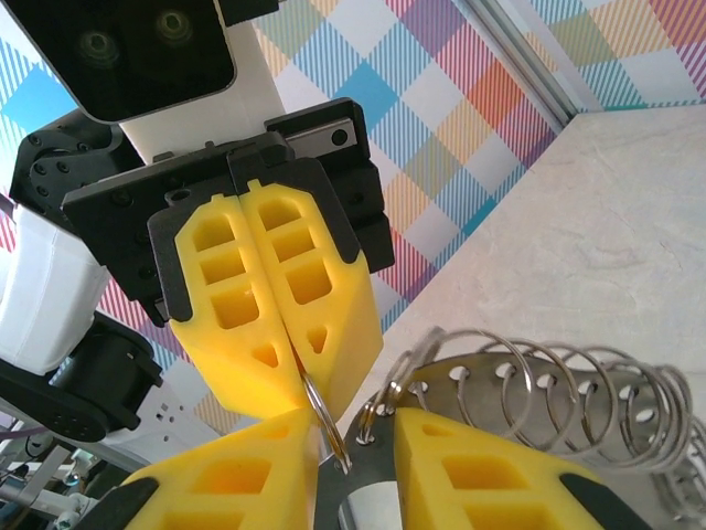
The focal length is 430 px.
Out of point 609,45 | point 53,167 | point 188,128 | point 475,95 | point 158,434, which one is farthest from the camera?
point 475,95

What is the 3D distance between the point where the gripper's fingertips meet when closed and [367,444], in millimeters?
15

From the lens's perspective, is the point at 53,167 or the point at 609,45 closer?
the point at 53,167

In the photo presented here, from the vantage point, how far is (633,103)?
681mm

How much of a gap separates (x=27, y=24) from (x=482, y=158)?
0.812 metres

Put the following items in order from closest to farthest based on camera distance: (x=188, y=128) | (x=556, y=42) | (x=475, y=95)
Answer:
(x=188, y=128), (x=556, y=42), (x=475, y=95)

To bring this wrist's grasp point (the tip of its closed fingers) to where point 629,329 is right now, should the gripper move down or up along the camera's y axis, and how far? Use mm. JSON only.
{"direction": "down", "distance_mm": 30}

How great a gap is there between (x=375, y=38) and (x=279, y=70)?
17.0cm

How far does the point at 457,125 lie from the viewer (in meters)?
0.791

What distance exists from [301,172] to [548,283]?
1.715 ft

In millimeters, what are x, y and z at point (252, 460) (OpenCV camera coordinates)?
(-16, 32, 70)

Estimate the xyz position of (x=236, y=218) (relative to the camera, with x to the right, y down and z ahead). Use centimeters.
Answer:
(-3.0, -1.3, 11.9)

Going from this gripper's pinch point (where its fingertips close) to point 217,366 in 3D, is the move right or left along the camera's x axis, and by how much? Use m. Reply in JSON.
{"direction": "left", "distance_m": 0.032}

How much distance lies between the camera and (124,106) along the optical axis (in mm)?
115

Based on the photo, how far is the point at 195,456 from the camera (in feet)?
0.229

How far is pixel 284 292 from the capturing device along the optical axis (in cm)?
10.7

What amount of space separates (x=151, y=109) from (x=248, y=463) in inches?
3.82

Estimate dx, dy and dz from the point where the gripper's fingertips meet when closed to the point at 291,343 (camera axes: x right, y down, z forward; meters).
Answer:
(-0.015, -0.017, 0.009)

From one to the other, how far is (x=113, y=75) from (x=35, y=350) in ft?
1.034

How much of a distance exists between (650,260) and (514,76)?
46.5cm

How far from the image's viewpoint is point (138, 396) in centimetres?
41.5

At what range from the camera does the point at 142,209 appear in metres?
0.137

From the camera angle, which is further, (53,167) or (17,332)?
(17,332)

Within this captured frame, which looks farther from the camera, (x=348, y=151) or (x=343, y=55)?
(x=343, y=55)

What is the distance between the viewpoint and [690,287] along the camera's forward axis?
1.388 feet

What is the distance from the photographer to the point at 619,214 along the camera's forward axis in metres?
0.549

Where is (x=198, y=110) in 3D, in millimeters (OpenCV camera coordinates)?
(-48, -50, 138)
